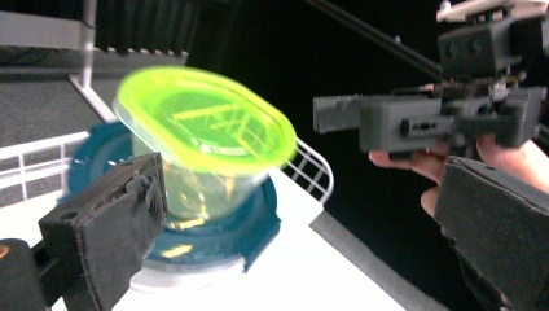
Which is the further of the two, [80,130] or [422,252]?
[80,130]

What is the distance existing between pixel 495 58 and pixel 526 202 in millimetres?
159

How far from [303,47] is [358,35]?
0.239 meters

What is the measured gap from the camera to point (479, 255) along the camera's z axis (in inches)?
2.94

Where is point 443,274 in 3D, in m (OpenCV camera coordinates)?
(0.709, 0.496, 1.171)

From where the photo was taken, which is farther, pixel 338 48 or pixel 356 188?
pixel 356 188

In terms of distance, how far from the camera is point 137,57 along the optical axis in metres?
2.235

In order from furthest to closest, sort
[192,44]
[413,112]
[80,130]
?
[192,44], [80,130], [413,112]

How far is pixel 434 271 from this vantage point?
46.75 inches

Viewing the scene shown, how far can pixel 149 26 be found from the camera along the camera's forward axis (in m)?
2.081

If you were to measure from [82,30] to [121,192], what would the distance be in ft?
6.059

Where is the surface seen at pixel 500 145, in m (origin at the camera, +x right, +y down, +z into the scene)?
(0.117, -0.005, 0.144)

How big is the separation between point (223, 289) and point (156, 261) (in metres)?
0.284

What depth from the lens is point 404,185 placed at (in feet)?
3.744

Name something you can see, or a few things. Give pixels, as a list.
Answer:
- green-lidded tub (201, 130)

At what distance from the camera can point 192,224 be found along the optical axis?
0.182 m

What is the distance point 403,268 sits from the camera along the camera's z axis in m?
1.261

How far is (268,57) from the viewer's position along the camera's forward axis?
4.340 feet
